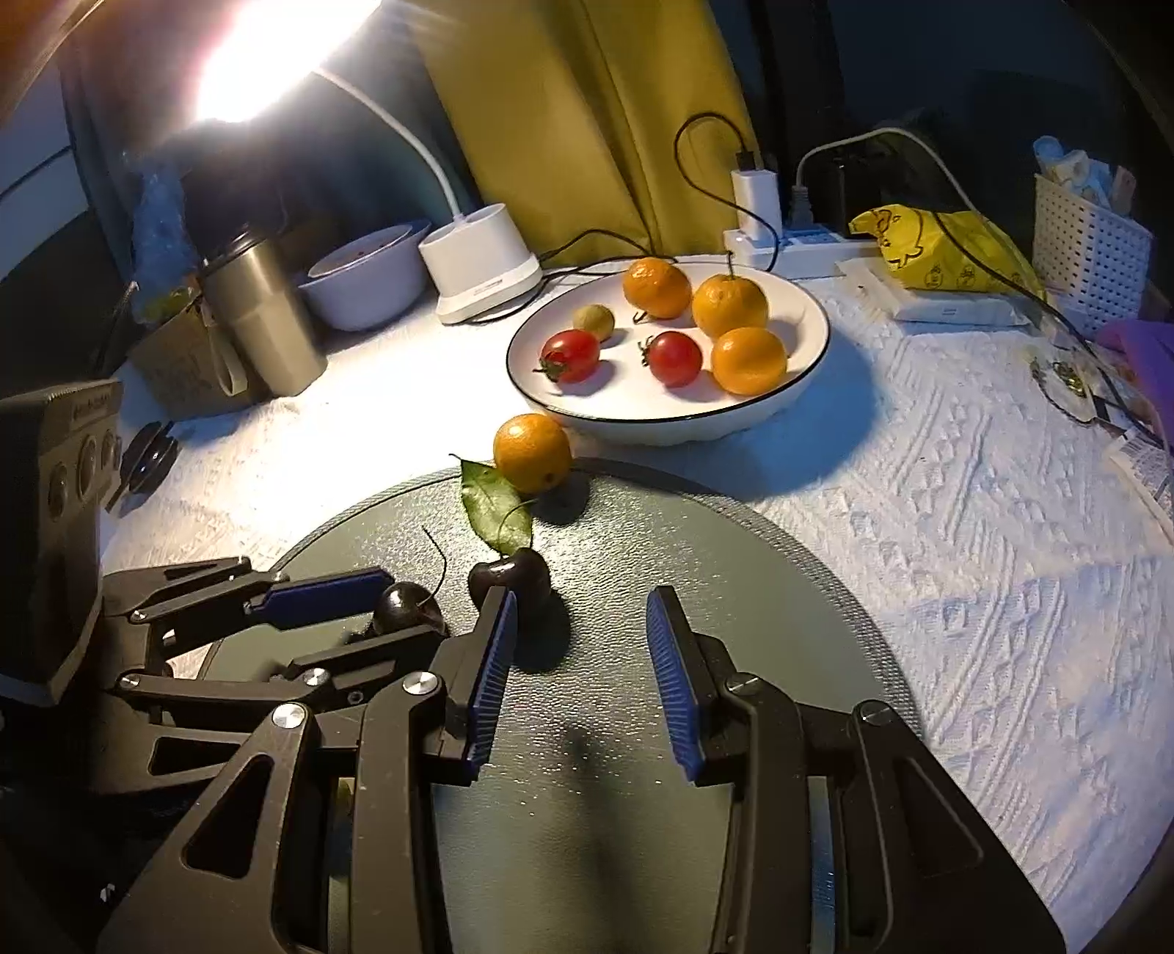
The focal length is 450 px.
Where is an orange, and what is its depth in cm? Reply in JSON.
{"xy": [531, 452], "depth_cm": 18.2}
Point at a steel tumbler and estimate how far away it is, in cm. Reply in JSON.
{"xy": [261, 315], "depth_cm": 29.9}
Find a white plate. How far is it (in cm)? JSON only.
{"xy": [811, 362], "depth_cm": 17.8}
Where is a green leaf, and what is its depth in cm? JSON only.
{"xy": [495, 505], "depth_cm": 19.8}
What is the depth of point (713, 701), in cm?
7.4
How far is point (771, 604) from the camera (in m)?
0.138
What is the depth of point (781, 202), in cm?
31.0
